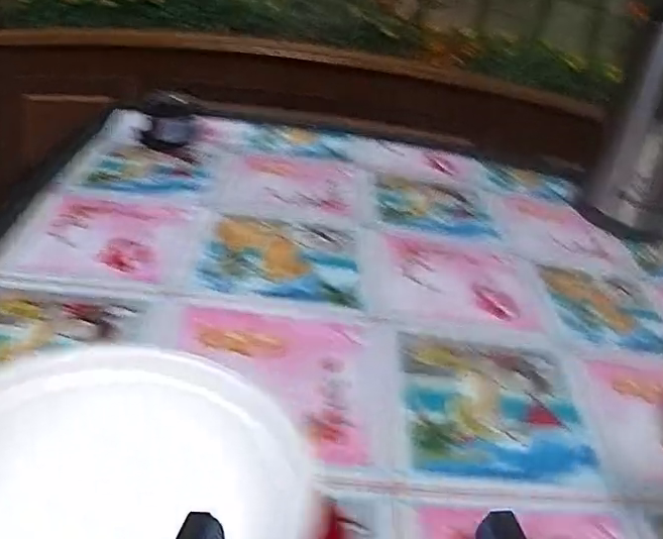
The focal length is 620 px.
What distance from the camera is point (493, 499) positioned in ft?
1.023

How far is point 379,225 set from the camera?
1.888 feet

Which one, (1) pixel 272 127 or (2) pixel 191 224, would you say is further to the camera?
(1) pixel 272 127

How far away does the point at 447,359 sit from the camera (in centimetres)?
41.3

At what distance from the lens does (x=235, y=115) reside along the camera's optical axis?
2.565 ft

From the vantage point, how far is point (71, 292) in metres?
0.413

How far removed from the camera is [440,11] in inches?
54.86

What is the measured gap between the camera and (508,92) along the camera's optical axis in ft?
4.573

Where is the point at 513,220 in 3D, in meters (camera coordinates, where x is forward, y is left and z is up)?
(0.647, -0.194, 0.056)

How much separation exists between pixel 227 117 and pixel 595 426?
0.581 meters

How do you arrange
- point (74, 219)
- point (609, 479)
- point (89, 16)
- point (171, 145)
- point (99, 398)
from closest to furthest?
point (99, 398) < point (609, 479) < point (74, 219) < point (171, 145) < point (89, 16)

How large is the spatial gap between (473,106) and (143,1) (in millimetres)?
807

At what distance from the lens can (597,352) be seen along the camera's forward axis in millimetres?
454

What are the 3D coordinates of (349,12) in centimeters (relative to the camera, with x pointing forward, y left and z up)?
(139.1, -3.9, 61.5)

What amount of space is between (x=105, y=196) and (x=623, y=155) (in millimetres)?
557

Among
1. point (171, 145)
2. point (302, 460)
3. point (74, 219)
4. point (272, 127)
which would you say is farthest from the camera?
point (272, 127)

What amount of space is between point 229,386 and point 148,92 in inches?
50.79

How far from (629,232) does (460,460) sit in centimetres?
47.0

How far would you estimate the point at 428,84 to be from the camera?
4.536 feet

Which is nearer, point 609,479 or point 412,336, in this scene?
point 609,479

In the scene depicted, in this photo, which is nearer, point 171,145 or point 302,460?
point 302,460

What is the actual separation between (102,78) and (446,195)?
1.010 meters

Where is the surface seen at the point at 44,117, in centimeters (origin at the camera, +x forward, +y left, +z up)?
(137.4, 69.3, 39.0)
